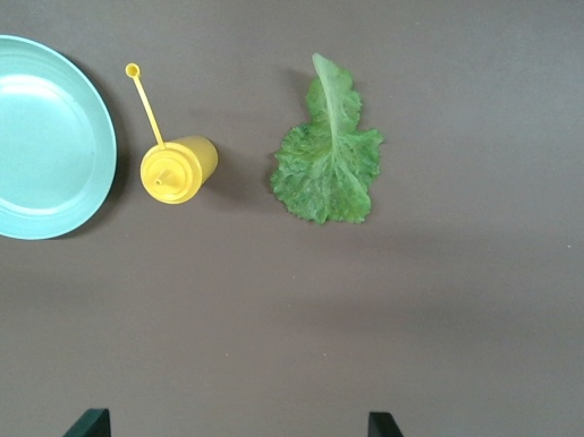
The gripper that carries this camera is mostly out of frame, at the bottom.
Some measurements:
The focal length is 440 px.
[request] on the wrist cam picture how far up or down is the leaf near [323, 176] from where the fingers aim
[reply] Go 11.5 cm up.
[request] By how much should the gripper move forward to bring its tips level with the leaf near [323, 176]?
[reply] About 31.1 cm along the axis.
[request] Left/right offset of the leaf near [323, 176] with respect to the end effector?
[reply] Should be 6.7 cm right.
